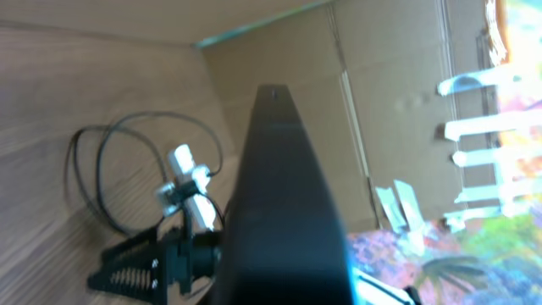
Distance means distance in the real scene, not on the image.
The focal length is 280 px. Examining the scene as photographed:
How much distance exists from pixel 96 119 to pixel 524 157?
1210 mm

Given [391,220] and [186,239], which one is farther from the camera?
[391,220]

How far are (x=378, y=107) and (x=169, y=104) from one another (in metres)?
0.652

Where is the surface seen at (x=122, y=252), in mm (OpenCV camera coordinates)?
(-205, 136, 373)

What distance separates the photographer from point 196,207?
65.7cm

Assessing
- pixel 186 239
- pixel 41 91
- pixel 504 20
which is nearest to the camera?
pixel 186 239

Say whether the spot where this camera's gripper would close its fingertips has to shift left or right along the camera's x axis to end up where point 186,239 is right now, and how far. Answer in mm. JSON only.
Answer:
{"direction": "left", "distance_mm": 107}

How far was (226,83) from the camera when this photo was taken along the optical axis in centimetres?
96.4

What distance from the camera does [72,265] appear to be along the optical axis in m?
0.367

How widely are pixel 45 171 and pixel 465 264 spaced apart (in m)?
1.313

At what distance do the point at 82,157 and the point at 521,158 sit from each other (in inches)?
47.70

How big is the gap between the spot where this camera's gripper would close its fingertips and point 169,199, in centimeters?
28.3

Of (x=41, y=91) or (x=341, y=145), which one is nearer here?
(x=41, y=91)

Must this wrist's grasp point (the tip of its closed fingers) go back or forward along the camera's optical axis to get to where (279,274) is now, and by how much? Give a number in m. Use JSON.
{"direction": "back", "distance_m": 0.054}

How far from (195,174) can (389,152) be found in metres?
0.670

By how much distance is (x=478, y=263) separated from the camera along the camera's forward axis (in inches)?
40.78

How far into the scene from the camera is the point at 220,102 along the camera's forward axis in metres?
0.990

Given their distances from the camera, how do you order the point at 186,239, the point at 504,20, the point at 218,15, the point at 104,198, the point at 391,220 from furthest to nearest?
1. the point at 391,220
2. the point at 504,20
3. the point at 218,15
4. the point at 104,198
5. the point at 186,239

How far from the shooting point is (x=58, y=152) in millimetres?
386

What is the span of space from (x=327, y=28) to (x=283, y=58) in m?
0.166

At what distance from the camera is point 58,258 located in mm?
353

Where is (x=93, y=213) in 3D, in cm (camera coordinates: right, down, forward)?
(-27.2, 9.1, 41.5)

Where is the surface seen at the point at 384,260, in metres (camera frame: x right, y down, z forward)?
(0.447, 0.426, 1.083)

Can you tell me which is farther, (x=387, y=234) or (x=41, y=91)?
(x=387, y=234)

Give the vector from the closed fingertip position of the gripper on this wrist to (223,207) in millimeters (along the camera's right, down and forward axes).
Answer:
(-144, 132, 735)

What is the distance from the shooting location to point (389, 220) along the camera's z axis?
3.372 feet

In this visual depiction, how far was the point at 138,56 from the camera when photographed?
24.00 inches
